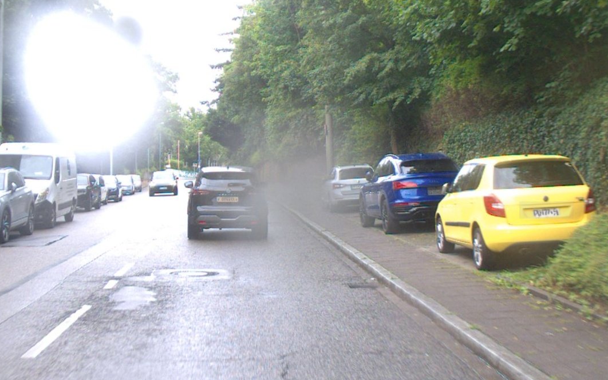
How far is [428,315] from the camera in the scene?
991 centimetres

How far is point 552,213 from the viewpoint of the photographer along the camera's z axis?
12390mm

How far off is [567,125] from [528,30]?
191 centimetres

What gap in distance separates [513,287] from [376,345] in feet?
10.9

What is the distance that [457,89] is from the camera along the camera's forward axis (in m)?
26.0

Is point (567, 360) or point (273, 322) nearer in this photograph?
point (567, 360)

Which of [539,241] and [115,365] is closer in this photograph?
[115,365]

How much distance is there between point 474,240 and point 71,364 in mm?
7549

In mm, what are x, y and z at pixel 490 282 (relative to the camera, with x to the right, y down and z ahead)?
(2287, 1086, 11482)

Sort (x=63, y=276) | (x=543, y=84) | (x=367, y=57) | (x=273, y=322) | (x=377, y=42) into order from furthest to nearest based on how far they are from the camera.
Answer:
(x=377, y=42), (x=367, y=57), (x=543, y=84), (x=63, y=276), (x=273, y=322)

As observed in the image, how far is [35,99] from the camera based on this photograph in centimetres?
3833

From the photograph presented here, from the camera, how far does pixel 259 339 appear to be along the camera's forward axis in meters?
8.43

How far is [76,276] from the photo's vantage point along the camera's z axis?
527 inches

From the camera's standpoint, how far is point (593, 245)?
983cm

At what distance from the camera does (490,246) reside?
12570 mm

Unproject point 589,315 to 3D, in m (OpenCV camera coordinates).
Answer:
(2.63, 1.10, 8.68)

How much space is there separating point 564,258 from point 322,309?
2674 mm

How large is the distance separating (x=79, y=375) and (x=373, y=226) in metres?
16.3

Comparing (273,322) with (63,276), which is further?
(63,276)

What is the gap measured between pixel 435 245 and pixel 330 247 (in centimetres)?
287

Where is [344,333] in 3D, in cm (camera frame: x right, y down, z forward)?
(38, 129, 879)

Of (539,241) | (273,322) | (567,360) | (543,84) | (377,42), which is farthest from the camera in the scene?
(377,42)

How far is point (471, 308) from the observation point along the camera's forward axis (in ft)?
31.5
